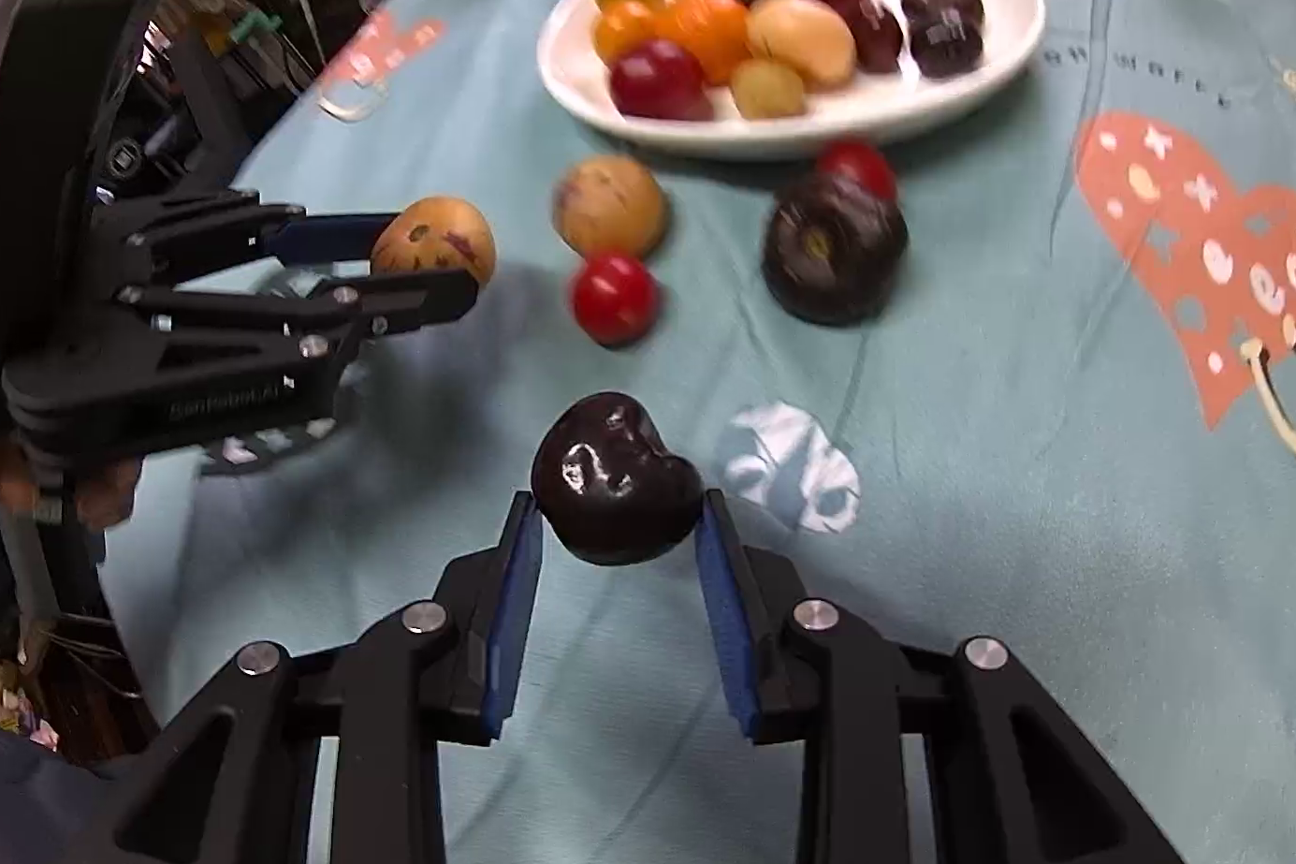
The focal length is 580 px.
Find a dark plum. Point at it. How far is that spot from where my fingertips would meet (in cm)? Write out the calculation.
Where the fingertips would meet: pixel (628, 521), depth: about 12.9 cm
Dark plum: pixel (617, 491), depth: about 10.8 cm
Forward = object depth - fingertip depth = 10.8 - 12.9 = -2.1 cm
Right of the fingertips: about -0.2 cm
Down from the fingertips: about -1.2 cm
Distance = sqrt(forward^2 + right^2 + down^2) = sqrt((-2.1)^2 + (-0.2)^2 + (-1.2)^2) = 2.4 cm
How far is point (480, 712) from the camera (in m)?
0.065
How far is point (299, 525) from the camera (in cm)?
21.1
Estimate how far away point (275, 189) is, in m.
0.361
